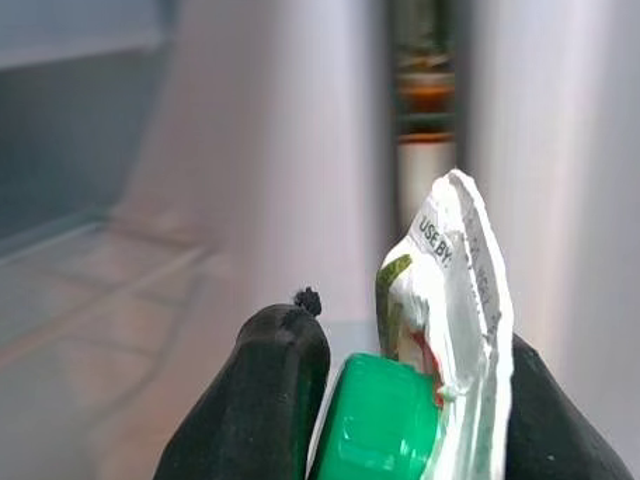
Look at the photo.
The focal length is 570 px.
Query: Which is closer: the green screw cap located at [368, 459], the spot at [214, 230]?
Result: green screw cap located at [368, 459]
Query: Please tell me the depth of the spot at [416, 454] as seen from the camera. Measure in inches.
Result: 2.8
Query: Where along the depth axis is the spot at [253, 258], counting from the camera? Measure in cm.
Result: 29.6
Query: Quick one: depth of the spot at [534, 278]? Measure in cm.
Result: 20.7
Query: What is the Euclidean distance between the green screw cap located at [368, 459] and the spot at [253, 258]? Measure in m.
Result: 0.229
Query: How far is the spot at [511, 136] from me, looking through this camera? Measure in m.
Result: 0.191
